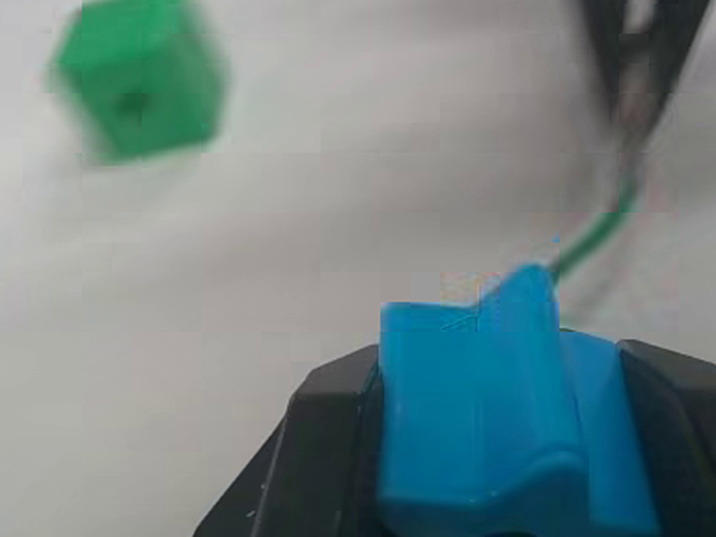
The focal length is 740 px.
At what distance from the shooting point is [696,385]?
7.2 cm

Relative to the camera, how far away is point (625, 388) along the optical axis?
84mm

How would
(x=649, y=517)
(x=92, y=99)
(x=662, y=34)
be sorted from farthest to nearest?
(x=92, y=99) > (x=662, y=34) > (x=649, y=517)

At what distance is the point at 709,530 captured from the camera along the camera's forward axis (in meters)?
0.061

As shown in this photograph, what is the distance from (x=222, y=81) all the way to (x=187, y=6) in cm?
2.1

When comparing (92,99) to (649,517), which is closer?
(649,517)

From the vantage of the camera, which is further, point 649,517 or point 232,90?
point 232,90

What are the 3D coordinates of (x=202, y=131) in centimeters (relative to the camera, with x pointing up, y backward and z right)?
(3.3, -18.3, -3.7)

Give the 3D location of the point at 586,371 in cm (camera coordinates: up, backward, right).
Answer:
(-1.2, -8.5, 2.7)

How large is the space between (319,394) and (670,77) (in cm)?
8.6

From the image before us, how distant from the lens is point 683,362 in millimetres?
80

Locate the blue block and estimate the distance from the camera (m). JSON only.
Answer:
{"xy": [496, 433], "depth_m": 0.075}

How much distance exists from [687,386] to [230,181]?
12.2 cm

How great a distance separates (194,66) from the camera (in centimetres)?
18.0

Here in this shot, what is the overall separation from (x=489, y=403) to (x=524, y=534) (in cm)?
1.5

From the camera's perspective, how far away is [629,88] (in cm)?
12.5

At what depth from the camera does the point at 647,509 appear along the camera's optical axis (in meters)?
0.074

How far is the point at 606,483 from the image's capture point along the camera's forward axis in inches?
2.92
